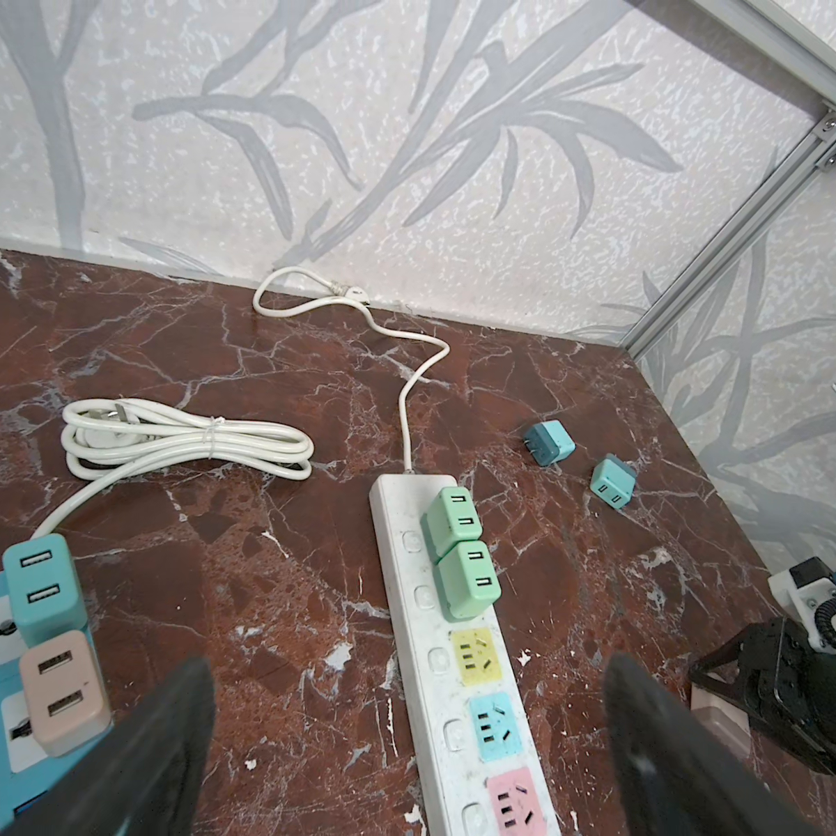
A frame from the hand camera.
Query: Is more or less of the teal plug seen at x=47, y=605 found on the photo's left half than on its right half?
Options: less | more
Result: more
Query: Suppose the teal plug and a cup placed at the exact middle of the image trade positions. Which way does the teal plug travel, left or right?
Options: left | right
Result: right
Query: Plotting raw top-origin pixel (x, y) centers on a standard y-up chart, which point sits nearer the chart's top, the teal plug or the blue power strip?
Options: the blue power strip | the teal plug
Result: the blue power strip
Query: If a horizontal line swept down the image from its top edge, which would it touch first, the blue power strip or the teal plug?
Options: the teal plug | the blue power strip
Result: the teal plug
